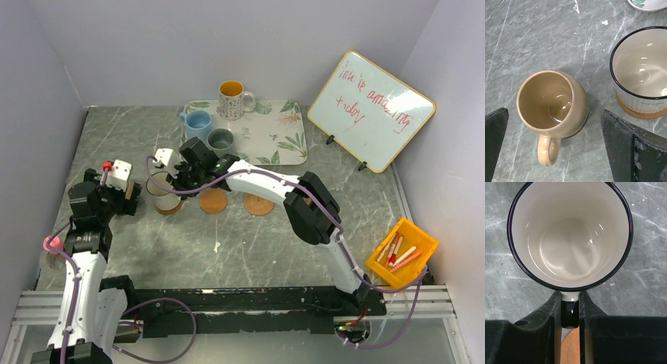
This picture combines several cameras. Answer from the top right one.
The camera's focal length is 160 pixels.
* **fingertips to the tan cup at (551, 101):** 144 millimeters
